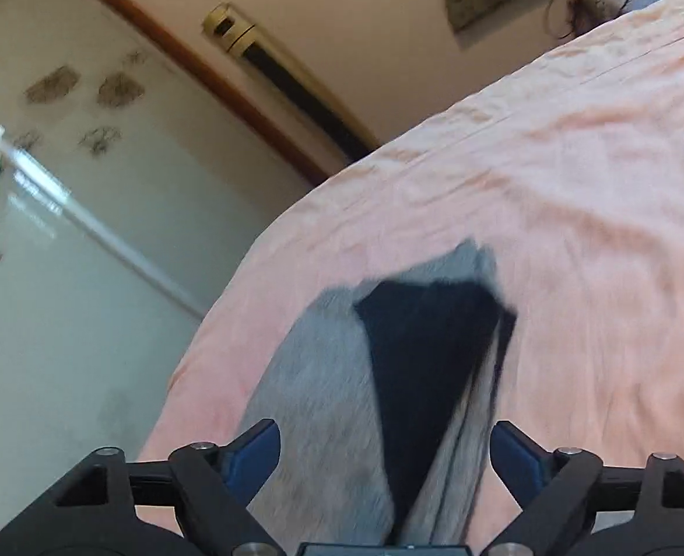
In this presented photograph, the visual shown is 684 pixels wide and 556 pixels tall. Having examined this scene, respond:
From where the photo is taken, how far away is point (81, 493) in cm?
6.6

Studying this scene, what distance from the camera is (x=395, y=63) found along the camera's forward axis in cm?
123.5

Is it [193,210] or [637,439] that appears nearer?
[637,439]

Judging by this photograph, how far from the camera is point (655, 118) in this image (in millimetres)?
246

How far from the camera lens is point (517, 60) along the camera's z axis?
3.659 ft

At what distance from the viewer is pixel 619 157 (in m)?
0.26

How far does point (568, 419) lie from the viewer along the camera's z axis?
171mm

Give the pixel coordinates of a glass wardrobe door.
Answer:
(41, 226)

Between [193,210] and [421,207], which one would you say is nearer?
[421,207]

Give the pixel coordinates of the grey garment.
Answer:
[326,391]

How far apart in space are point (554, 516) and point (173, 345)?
1042mm

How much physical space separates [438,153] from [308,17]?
1.01m

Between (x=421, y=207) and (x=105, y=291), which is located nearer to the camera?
(x=421, y=207)

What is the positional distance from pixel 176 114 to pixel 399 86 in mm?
729

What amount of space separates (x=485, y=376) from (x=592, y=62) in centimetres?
37.8

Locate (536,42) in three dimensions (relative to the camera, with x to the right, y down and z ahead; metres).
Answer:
(0.546, -0.713, 1.053)

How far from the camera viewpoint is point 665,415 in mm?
134

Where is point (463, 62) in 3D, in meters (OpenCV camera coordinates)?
(0.350, -0.669, 1.174)

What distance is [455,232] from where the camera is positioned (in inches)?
13.87
